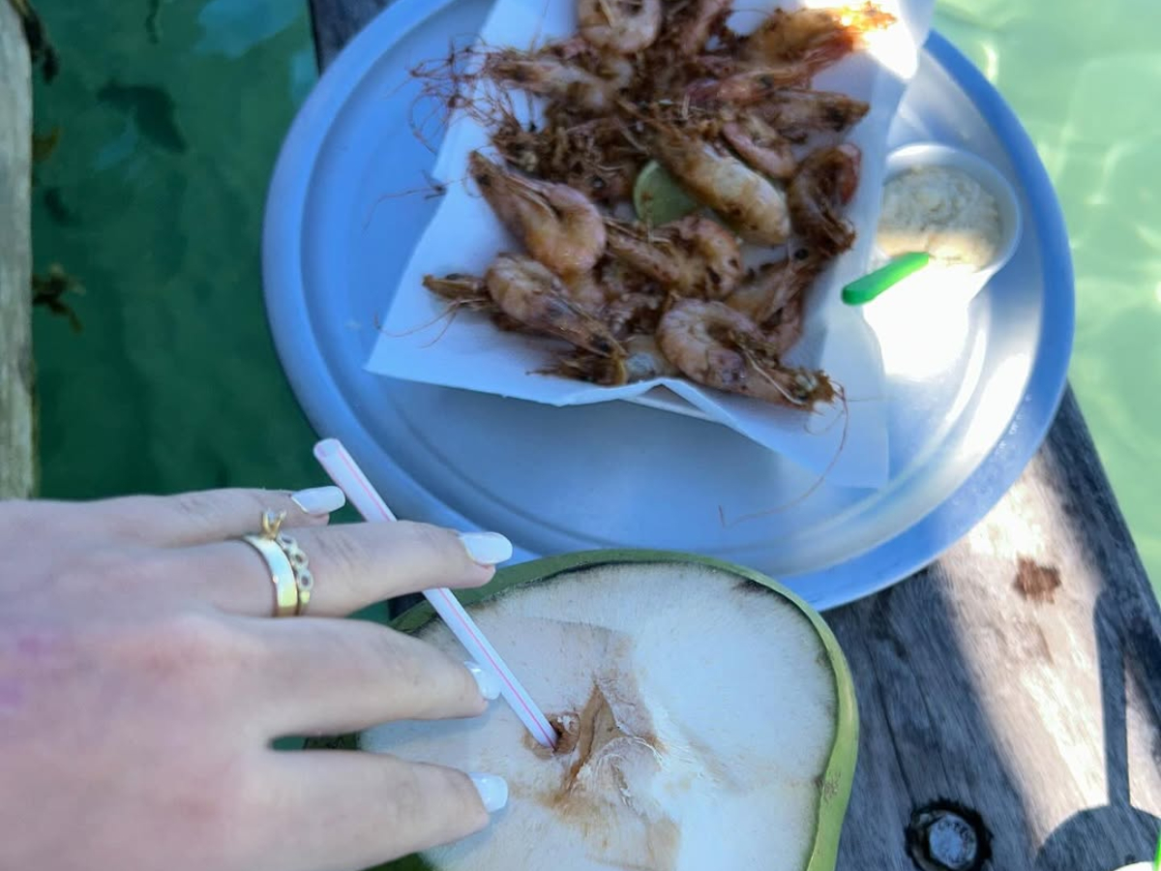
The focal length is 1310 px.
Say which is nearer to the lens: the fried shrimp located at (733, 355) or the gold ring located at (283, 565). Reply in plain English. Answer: I'd say the gold ring.
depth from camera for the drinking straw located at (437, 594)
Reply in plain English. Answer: Close to 314 millimeters.
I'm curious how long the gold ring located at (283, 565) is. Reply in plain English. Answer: Around 23 millimeters, longest side.
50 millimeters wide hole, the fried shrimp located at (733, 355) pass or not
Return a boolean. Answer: true
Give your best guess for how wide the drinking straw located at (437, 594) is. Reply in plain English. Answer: Something like 5 millimeters.
